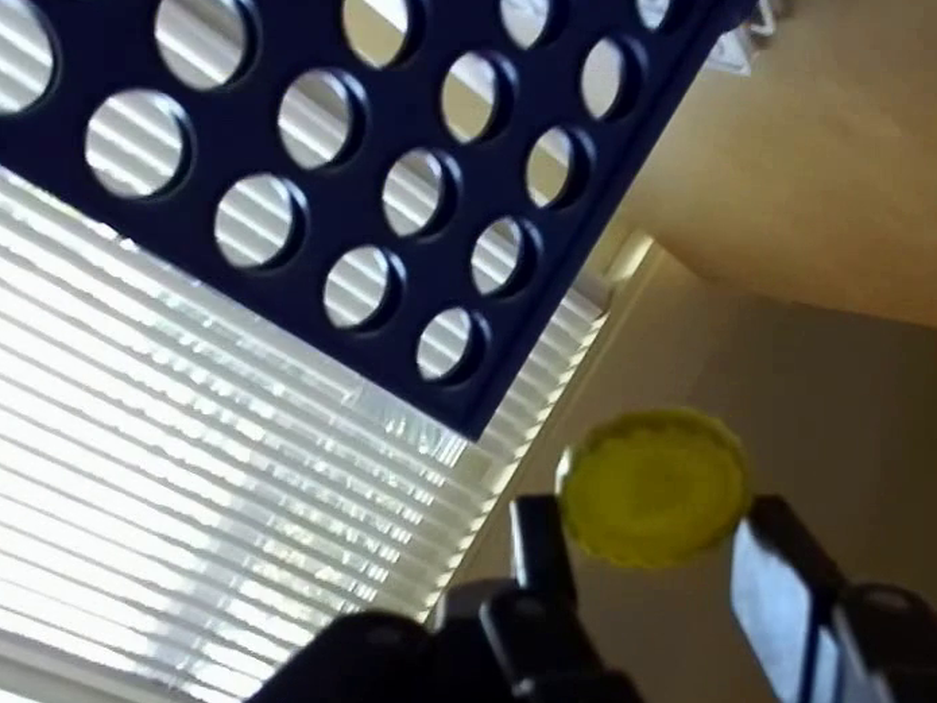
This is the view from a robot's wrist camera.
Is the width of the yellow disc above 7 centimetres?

No.

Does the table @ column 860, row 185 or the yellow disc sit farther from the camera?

The table.

